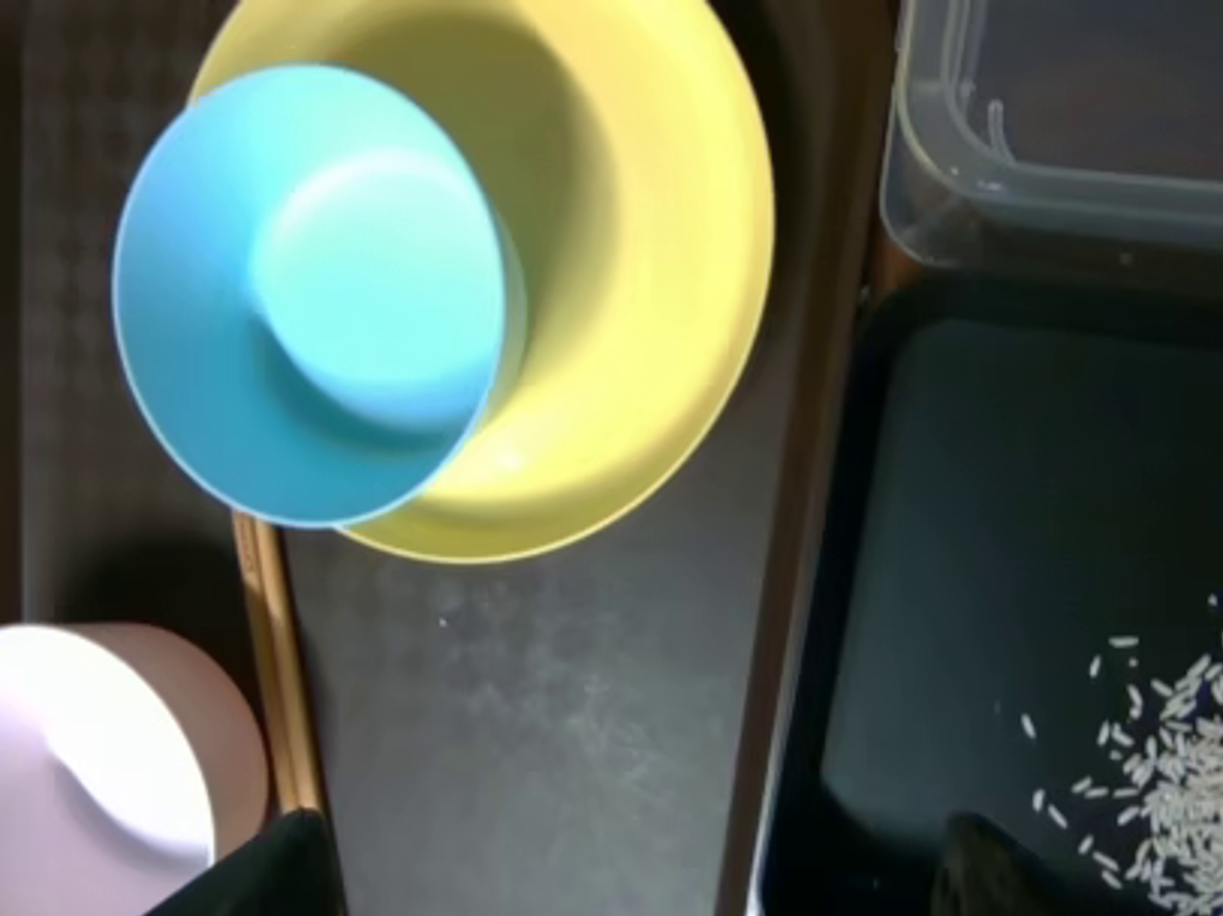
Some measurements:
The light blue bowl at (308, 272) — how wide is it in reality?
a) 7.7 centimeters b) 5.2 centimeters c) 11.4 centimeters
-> c
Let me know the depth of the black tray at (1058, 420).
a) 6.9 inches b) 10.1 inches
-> b
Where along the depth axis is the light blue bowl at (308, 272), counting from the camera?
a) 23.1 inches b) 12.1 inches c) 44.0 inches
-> b
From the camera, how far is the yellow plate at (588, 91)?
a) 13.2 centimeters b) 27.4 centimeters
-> b
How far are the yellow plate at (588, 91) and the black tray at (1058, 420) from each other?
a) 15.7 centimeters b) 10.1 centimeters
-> a
